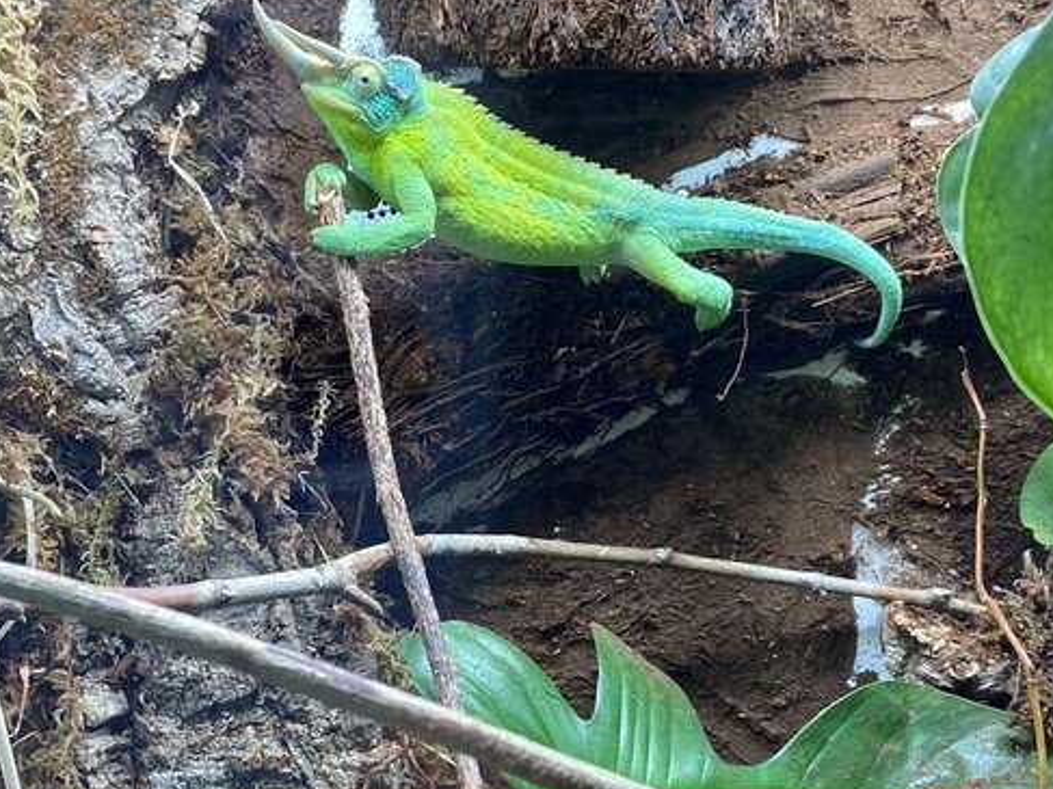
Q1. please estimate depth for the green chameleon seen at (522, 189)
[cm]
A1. It's about 66.5cm away.

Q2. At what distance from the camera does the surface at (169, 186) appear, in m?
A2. I'd estimate 0.652m.

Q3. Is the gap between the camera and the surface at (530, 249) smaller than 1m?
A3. yep

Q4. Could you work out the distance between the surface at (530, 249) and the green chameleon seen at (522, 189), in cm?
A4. Looks like 2.4cm.

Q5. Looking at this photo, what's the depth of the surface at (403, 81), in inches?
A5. Its depth is about 25.5in.

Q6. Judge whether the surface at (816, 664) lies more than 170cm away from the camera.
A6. nope

